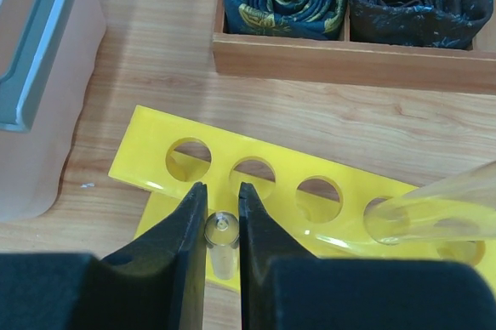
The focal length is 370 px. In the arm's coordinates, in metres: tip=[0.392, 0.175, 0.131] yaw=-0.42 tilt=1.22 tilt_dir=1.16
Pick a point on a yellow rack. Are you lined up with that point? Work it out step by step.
Yellow rack: at (270, 167)
Where the gripper would land if lowered vertically: (236, 229)
Offset right in the picture: about 0.020 m
Offset up in the picture: about 0.017 m
Picture right, in the arm's axes = (cos(yaw), sin(yaw)) = (cos(-0.42), sin(-0.42)) = (0.913, -0.408)
Picture up, in the arm's axes = (-sin(yaw), cos(yaw)) = (0.408, 0.913)
Move = offset right * picture right + offset up * picture up = 0.020 * (0.913, -0.408) + 0.017 * (0.408, 0.913) = (0.025, 0.007) m
New position = tip + move = (0.392, 0.175) + (0.025, 0.007) = (0.417, 0.182) m
Distance to move = sqrt(0.025^2 + 0.007^2) = 0.026 m
Lined up (within 0.02 m)? 0.026 >= 0.02, so no
